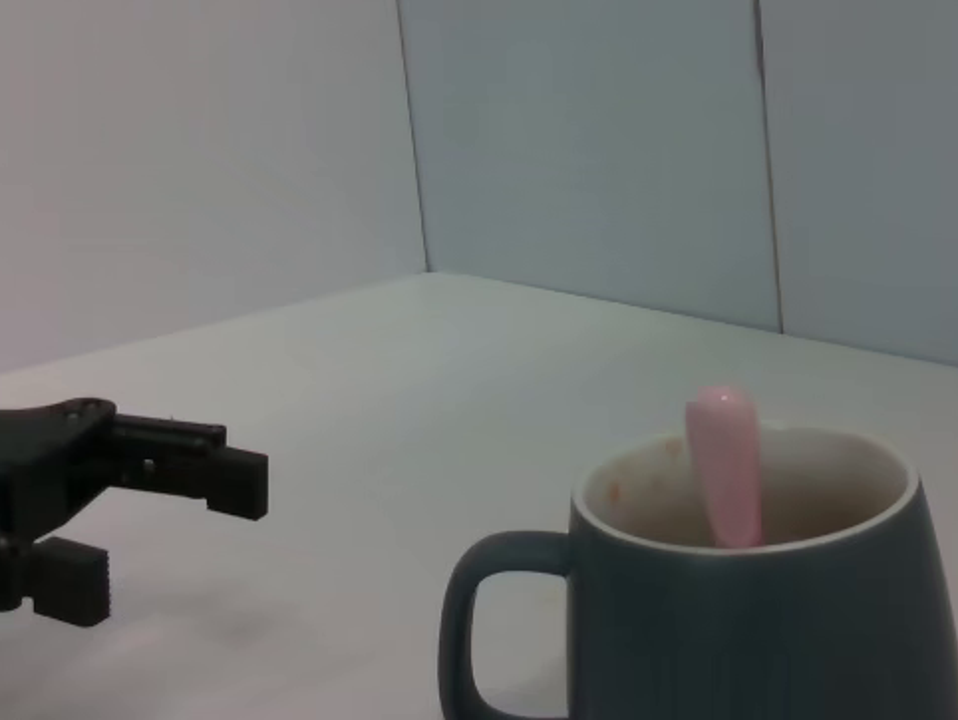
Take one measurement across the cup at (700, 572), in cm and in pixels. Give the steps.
Actual span ~ 11.7 cm
Endpoints: (454, 572), (943, 572)
Span in the image = 943 - 454 = 489 px
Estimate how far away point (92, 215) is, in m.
0.85
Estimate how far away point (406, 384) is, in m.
0.71
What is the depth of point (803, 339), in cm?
72.0
